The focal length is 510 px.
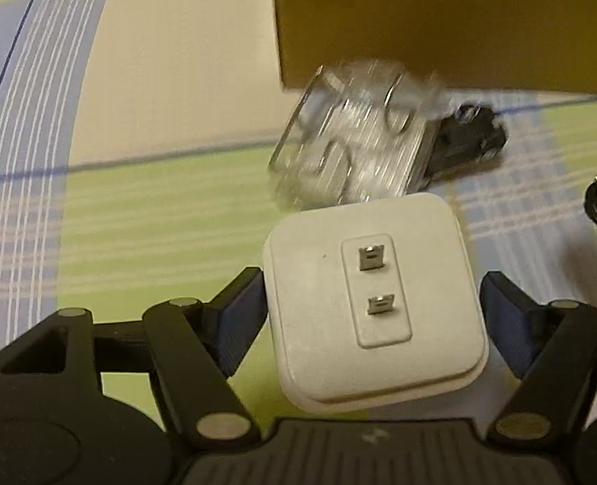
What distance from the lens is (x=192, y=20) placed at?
1.059ft

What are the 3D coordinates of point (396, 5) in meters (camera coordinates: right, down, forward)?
(0.046, -0.115, 0.227)

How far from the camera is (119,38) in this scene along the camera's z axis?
0.320 metres

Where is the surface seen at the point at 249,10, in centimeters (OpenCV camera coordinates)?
(-3.7, -15.6, 32.5)

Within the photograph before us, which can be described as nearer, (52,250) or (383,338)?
(383,338)

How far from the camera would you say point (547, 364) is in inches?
2.99

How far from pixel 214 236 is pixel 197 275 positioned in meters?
0.022

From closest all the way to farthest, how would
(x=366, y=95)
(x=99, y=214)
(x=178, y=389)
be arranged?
(x=178, y=389), (x=366, y=95), (x=99, y=214)

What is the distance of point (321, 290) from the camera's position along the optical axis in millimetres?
137

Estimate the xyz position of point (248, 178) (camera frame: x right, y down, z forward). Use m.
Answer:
(-0.027, -0.034, 0.274)

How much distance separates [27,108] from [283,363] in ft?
0.880

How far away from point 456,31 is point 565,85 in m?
0.094

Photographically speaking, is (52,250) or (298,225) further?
(52,250)

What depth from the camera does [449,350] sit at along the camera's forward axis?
0.129 metres

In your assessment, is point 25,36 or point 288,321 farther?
point 25,36

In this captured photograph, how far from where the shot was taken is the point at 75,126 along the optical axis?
29.2 cm

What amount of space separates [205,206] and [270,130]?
58mm

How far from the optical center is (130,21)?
32.5 cm

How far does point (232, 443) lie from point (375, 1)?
0.219m

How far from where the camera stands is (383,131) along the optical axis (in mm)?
251

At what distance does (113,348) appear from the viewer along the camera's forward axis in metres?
0.097

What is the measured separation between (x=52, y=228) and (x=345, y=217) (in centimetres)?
19.6

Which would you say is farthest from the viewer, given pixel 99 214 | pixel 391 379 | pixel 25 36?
pixel 25 36
